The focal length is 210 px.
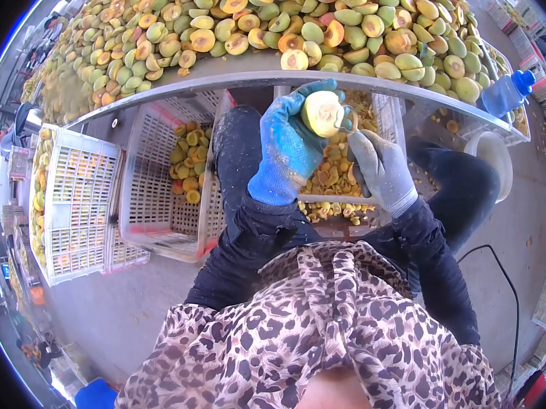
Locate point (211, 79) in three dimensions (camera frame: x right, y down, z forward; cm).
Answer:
(-13.3, -26.3, 37.3)

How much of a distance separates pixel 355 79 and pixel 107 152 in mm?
746

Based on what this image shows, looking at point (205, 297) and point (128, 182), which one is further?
point (128, 182)

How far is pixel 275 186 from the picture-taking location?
0.244 metres

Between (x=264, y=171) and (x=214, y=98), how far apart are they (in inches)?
21.25

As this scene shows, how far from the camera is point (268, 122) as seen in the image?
21.7 centimetres

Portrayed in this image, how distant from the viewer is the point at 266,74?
35.0cm

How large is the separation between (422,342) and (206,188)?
528 mm

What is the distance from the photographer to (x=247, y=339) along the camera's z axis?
0.158 m

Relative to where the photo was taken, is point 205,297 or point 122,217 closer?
point 205,297

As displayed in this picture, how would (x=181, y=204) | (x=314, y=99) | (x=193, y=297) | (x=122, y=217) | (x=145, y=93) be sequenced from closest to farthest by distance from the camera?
(x=314, y=99) → (x=193, y=297) → (x=145, y=93) → (x=122, y=217) → (x=181, y=204)

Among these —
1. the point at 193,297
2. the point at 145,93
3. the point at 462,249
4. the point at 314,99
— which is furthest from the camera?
the point at 145,93

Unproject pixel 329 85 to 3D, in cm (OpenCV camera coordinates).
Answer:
(7.0, -15.2, 23.0)

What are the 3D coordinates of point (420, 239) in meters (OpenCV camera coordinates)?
(0.183, 0.044, 0.212)

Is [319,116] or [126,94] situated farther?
[126,94]

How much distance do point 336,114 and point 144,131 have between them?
2.241 feet

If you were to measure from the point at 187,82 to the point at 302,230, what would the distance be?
0.411 m

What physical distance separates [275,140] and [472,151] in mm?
708

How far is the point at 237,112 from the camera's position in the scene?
1.283ft

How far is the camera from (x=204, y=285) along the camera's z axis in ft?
0.880

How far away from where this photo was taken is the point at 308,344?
14.3 cm

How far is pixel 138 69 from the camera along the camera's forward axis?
0.412 metres

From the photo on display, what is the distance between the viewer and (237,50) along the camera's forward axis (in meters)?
0.398
